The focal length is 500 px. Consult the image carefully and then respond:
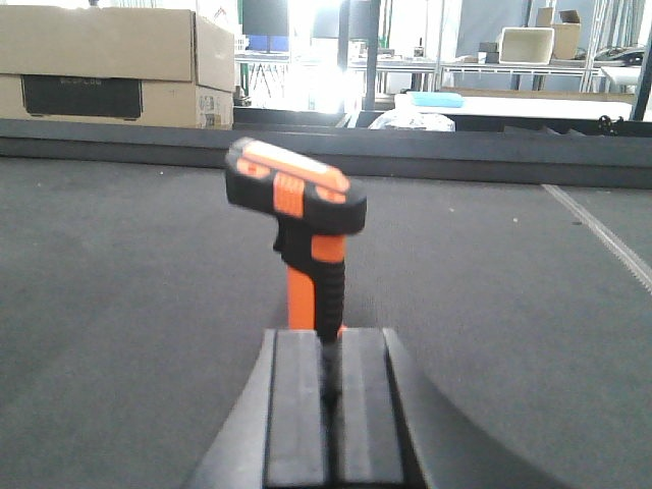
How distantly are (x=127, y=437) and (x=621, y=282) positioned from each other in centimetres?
53.1

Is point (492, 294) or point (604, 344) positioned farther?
point (492, 294)

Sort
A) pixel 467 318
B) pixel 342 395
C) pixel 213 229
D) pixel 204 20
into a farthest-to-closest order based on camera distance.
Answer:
pixel 204 20 > pixel 213 229 > pixel 467 318 > pixel 342 395

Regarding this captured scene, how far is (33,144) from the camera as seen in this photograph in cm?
105.5

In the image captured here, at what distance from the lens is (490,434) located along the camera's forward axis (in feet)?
1.17

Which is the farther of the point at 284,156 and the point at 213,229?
the point at 213,229

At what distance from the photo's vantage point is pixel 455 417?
0.09m

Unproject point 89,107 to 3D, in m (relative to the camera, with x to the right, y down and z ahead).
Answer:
(-0.477, -0.242, 1.031)

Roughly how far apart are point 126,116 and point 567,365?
0.92 metres

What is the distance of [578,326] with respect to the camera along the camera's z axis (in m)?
0.49

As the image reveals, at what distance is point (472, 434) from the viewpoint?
8.2 cm

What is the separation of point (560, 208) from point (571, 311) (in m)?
0.35

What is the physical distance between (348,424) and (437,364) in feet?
1.20

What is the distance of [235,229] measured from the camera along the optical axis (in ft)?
2.35

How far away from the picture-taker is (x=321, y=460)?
0.260 ft

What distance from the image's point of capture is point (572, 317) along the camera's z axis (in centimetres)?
50.6

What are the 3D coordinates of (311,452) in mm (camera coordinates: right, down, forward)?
(-2, 36, 80)

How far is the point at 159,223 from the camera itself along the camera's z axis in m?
0.73

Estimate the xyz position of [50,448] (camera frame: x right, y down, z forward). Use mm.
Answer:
(-184, 149, 341)

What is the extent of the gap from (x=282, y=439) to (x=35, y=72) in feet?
3.76

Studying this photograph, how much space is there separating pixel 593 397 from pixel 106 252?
0.55 m

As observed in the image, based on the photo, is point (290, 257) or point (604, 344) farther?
point (604, 344)

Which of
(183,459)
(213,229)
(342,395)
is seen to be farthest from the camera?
(213,229)
